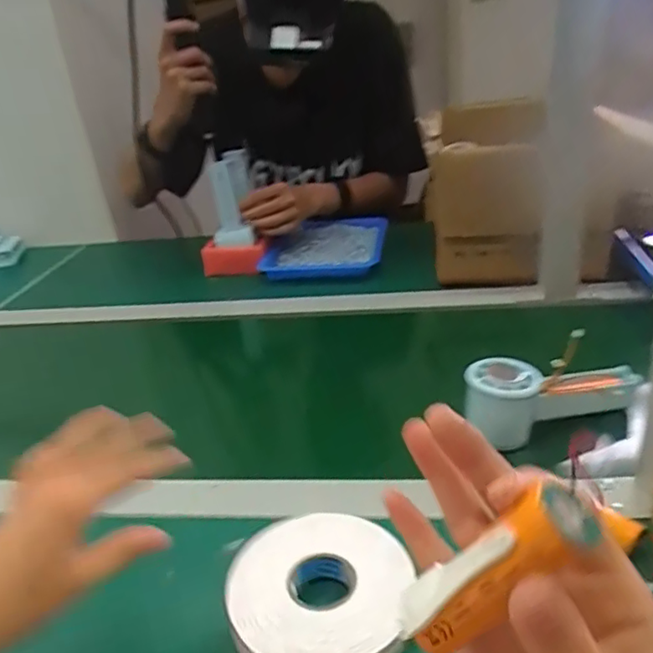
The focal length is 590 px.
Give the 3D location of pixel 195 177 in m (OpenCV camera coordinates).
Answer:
(-0.232, -0.264, 1.039)

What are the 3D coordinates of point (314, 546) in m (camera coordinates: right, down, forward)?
(-0.008, 0.145, 0.388)

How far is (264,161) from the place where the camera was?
1.08m

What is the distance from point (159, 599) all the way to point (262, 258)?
0.56 metres

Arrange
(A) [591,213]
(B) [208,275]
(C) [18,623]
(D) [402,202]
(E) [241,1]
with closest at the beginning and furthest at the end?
(C) [18,623]
(A) [591,213]
(E) [241,1]
(B) [208,275]
(D) [402,202]

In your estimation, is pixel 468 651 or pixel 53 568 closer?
pixel 468 651

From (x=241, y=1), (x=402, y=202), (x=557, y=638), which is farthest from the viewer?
(x=402, y=202)

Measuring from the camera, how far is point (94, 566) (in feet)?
1.01

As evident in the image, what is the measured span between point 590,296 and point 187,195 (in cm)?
73.2

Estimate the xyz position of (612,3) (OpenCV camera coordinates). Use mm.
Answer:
(352, -397, 724)

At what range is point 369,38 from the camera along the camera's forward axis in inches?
37.57

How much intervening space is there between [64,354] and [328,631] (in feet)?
2.38

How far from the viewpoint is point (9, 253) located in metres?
1.06

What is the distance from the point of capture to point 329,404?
3.857 feet

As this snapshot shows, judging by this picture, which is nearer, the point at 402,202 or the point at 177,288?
the point at 177,288

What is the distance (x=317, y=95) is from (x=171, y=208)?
1.150 feet

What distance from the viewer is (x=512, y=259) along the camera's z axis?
2.531 feet

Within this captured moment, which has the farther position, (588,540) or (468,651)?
(468,651)

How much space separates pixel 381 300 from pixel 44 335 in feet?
1.61

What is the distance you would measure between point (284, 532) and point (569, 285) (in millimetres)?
476

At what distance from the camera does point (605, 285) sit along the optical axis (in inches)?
28.24

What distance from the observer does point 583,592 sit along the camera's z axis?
192mm

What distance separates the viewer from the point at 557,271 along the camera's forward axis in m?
0.70
